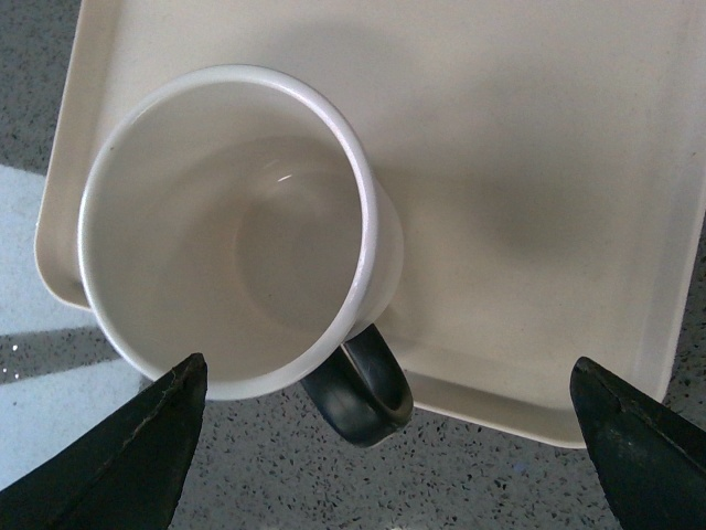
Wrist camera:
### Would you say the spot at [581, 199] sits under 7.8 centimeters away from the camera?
Nope

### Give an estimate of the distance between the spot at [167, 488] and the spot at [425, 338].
Somewhere around 13 centimeters.

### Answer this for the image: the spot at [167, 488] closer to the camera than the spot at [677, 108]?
Yep

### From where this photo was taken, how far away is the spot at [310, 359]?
The depth is 11 centimeters.

